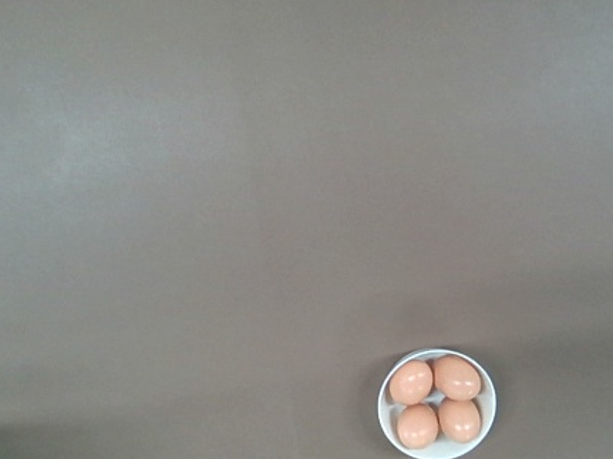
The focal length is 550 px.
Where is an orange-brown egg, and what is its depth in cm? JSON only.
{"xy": [418, 425], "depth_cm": 54.7}
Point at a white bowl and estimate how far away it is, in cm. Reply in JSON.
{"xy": [444, 449], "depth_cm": 56.2}
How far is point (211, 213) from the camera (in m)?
0.56
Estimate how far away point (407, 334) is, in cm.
58.2
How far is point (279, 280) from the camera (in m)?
0.57
